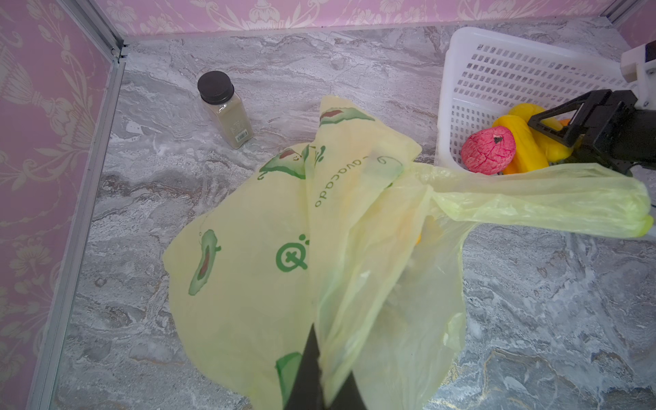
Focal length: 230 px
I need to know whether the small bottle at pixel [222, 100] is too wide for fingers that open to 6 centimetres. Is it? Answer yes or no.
No.
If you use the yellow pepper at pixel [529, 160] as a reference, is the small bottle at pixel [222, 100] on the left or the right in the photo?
Left.
